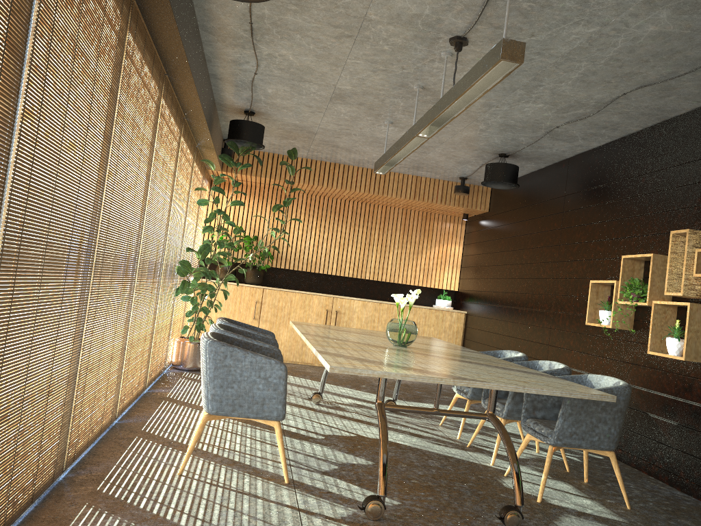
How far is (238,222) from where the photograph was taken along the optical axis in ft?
36.4

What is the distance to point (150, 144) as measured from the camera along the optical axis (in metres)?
5.13

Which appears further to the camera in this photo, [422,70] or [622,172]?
[622,172]

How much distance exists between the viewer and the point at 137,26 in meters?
4.14

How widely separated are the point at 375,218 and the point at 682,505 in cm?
753

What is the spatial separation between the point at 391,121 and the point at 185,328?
3.97 m

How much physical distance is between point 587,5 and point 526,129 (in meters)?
3.00

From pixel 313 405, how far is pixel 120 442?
2.74 m

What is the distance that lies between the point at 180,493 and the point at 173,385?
3.65 metres

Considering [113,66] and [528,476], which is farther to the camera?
[528,476]

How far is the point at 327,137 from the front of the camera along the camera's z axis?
8.59 m

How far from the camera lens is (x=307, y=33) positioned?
5148 mm

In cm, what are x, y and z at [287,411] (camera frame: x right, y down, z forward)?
(-68, 161, 658)

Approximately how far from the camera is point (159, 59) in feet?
16.3

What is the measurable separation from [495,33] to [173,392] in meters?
4.97

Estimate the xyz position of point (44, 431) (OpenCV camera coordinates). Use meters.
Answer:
(-1.66, 0.91, 3.30)

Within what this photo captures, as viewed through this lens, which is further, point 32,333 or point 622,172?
point 622,172

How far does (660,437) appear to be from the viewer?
5.63 meters

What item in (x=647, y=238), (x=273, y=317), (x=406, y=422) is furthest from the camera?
(x=273, y=317)

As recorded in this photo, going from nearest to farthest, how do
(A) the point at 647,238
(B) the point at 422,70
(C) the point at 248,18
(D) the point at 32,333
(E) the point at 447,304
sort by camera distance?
(D) the point at 32,333 < (C) the point at 248,18 < (B) the point at 422,70 < (A) the point at 647,238 < (E) the point at 447,304

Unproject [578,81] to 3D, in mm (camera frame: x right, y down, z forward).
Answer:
(2054, -1629, 5462)

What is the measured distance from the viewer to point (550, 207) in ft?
27.6

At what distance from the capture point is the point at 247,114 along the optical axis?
7.83 metres
